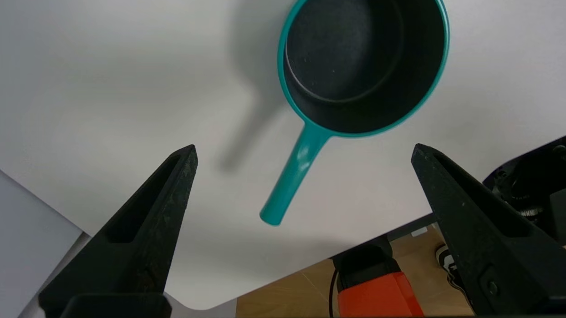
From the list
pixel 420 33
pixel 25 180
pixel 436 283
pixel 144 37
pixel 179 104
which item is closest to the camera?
pixel 420 33

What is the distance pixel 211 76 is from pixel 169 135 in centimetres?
7.4

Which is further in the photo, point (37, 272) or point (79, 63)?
point (37, 272)

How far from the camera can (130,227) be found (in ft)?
0.272

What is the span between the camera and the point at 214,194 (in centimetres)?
32.1

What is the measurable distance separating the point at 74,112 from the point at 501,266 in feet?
1.074

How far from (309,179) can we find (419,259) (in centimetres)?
117.3

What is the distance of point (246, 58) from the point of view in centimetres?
25.3

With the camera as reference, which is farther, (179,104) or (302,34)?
(179,104)

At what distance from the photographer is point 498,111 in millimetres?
282

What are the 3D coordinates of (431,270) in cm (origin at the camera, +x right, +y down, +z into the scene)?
(66.0, 49.3, 128.9)

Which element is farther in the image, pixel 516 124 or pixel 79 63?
pixel 516 124

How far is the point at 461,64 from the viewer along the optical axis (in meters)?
0.261

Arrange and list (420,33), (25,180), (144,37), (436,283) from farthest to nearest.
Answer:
(436,283), (25,180), (144,37), (420,33)

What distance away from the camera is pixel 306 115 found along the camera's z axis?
0.691 ft

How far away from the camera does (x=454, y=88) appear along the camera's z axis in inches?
10.65

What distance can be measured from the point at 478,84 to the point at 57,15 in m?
0.366

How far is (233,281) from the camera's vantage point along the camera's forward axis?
389mm

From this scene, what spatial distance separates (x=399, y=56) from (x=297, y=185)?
14.1cm

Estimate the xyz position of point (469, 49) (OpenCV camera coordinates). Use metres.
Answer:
(0.162, -0.095, 0.254)

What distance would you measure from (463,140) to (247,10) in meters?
0.241

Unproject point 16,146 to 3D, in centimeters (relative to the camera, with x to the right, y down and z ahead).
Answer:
(-26.4, -1.3, 28.7)

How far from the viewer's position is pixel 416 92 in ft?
0.720
